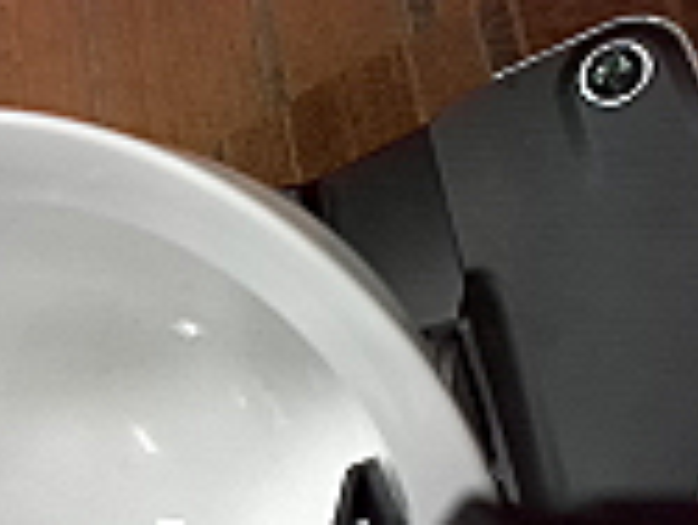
Question: I want to know how far the white bowl at (103, 349) is from the camera. (Unit: centimeters) Number only.
Answer: 14.4

Question: I want to know how far the surface at (471, 53) is from the camera. (Unit: centimeters) Number only.
Answer: 77.4

Question: I want to know how far the surface at (281, 455) is from the camera. (Unit: centimeters) Number only.
Answer: 14.3

